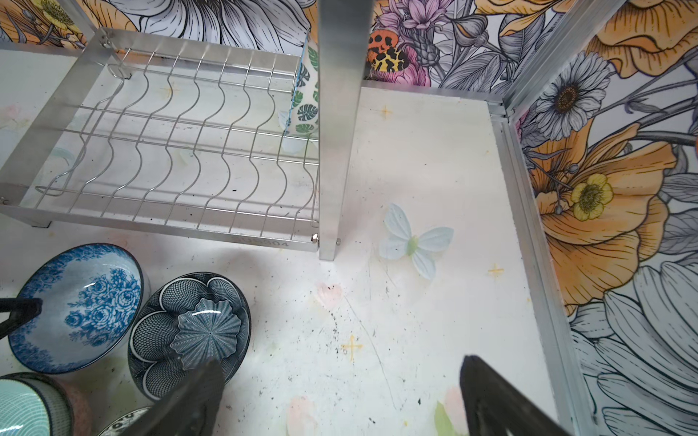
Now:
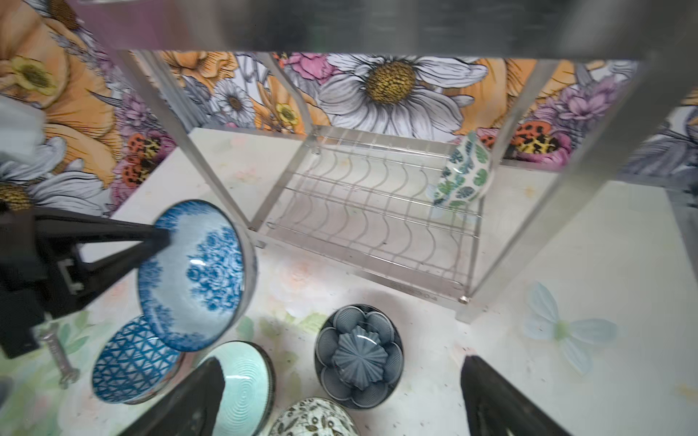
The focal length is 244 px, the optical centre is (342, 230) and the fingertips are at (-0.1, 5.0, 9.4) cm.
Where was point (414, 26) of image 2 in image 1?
out of view
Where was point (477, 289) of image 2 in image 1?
[319, 222]
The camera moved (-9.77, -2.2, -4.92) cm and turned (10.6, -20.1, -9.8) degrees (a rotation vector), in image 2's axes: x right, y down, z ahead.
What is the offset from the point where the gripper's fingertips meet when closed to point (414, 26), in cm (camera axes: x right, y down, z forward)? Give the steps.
In image 1: out of view, so can't triangulate
Depth ≈ 11.5 cm
Right of the camera ≈ 3.4 cm
Down from the camera ≈ -9.0 cm
From the fingertips = (right, down, depth) − fingertips = (3.4, -9.0, 11.5) − (-0.1, 5.0, 9.4) = (3.5, -14.0, 2.1) cm
Would closing now pinch that exact spot? no
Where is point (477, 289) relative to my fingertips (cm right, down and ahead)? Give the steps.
In image 1: (319, 222)
Lens distortion: small
Corrected for the turn = (319, 222) rotated by (-10.6, 20.1, 9.8) degrees = (404, 272)
Shift in x = 404 − 477 = -73 px
Pixels from centre = 404 − 342 = 62 px
Depth = (focal length × move right − pixels from centre × move ahead) / shift = (244 × (-9.77) − 62 × (-4.92)) / (-73) = (-2383.88 − (-305.04)) / (-73) = -2078.84 / (-73) = 28.5 cm
Right of the camera ≈ 15.8 cm
Down from the camera ≈ 6.4 cm
From the fingertips = (right, down, depth) − fingertips = (15.8, 6.4, 28.5) − (-0.1, 5.0, 9.4) = (15.9, 1.4, 19.1) cm
Would closing now pinch that exact spot? no
